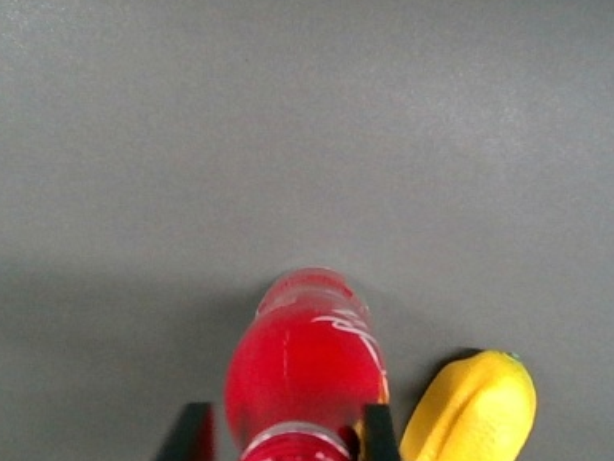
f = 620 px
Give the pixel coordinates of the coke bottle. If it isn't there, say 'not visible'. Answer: (295, 441)
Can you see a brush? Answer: no
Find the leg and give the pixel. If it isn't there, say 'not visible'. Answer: not visible
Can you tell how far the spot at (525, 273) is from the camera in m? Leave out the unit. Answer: 0.299
